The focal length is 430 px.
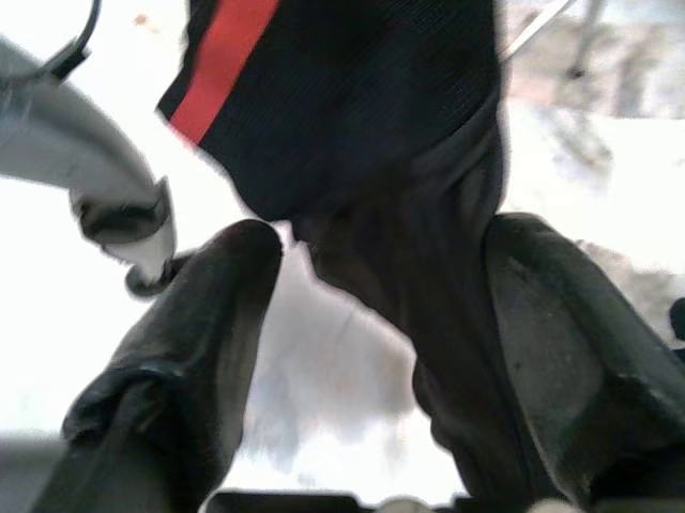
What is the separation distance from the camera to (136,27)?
0.958m

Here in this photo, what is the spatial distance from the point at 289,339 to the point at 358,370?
0.128m

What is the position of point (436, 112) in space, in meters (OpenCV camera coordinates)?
(0.019, -0.029, 0.088)

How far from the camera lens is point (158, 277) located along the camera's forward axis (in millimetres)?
708

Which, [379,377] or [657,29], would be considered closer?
[379,377]

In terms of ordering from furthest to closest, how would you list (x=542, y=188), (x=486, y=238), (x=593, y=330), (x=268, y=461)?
(x=542, y=188) > (x=268, y=461) > (x=486, y=238) > (x=593, y=330)

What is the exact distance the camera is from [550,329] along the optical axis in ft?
0.226

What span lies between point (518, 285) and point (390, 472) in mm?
688

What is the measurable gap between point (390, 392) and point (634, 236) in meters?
0.584

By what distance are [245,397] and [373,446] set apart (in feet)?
2.225

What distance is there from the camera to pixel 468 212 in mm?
103

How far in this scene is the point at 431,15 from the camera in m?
0.077

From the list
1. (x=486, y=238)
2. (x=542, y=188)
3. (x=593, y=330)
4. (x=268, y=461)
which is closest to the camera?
(x=593, y=330)

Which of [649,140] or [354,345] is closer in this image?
[354,345]

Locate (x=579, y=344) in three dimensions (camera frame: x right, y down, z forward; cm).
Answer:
(3.4, 1.3, 6.2)

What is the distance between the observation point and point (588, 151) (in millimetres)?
908

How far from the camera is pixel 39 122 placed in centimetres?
28.4

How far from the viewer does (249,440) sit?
0.685 metres

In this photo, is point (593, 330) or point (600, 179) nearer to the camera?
point (593, 330)

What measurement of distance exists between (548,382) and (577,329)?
1.2 centimetres

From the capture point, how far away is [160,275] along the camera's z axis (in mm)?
695

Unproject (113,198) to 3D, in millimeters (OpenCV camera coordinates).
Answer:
(-215, -51, 402)

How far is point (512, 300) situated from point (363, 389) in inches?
26.42
